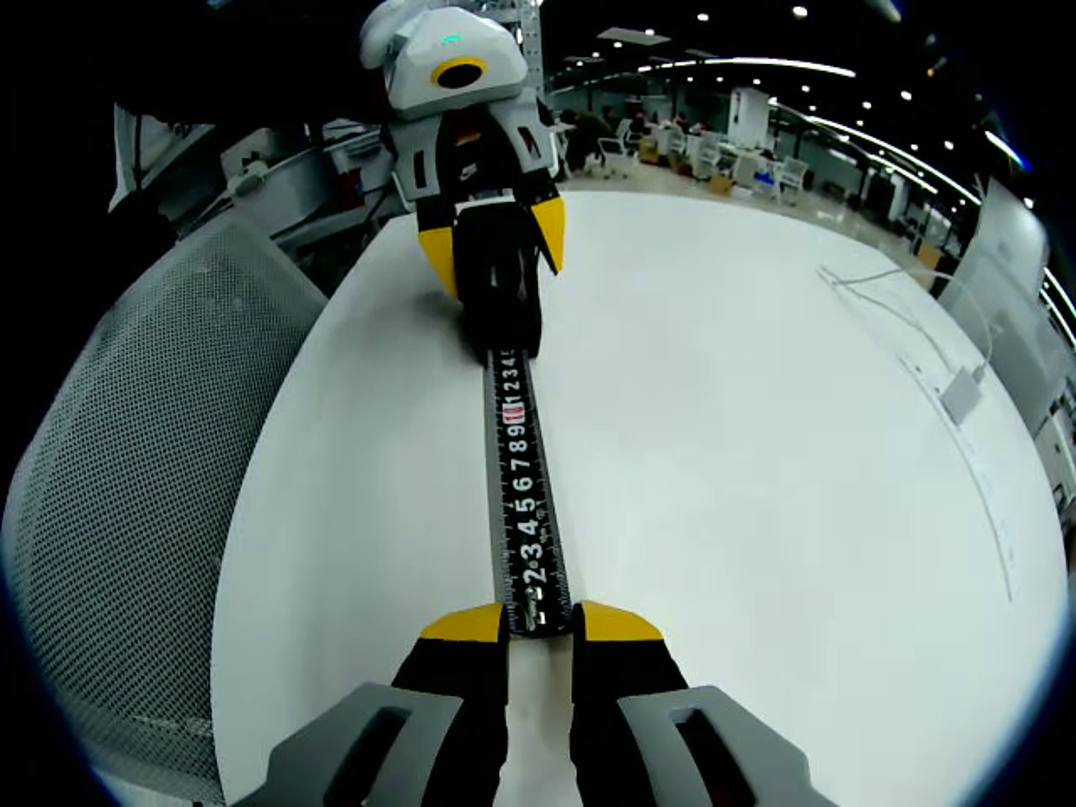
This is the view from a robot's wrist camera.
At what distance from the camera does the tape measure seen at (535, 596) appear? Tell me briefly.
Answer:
The depth of the tape measure seen at (535, 596) is 11.7 cm.
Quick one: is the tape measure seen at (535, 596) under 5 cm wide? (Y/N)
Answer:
Y
